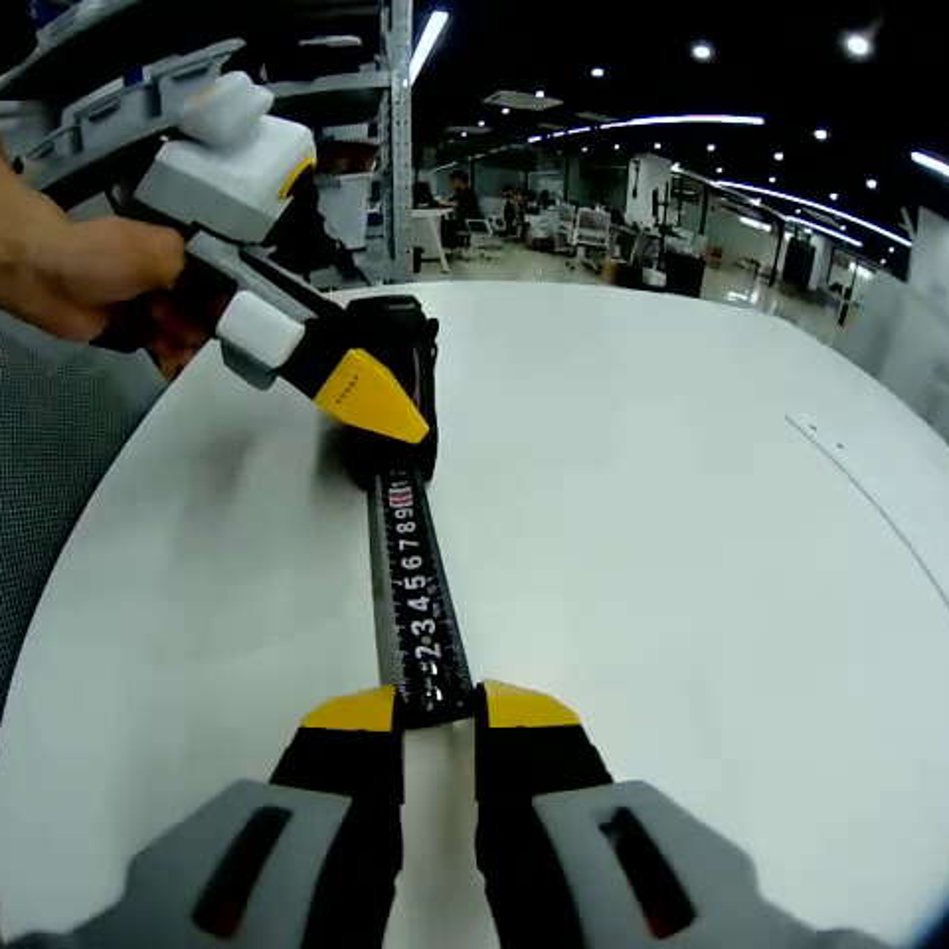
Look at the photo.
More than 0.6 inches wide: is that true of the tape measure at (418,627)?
Yes.

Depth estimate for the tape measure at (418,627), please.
Roughly 14.1 centimetres from the viewpoint.

